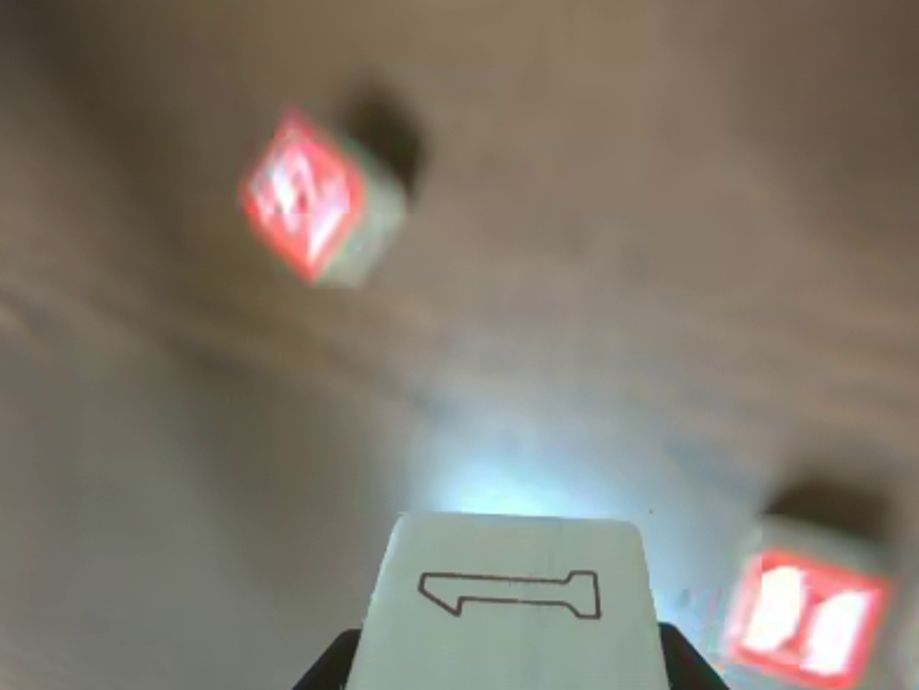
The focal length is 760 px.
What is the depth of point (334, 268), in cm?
21.9
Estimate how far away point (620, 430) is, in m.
0.223
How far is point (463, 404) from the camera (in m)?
0.237
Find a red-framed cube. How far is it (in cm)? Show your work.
Position in the image: (320, 191)
Endpoints: (256, 163), (383, 248)
Span in pixels = sqrt((383 - 256)**2 + (248 - 163)**2) = 153 px
Physical span ~ 4.2 cm
Depth = focal length * physical span / span in pixels = 760 * 4.2 / 153 = 20.9 cm
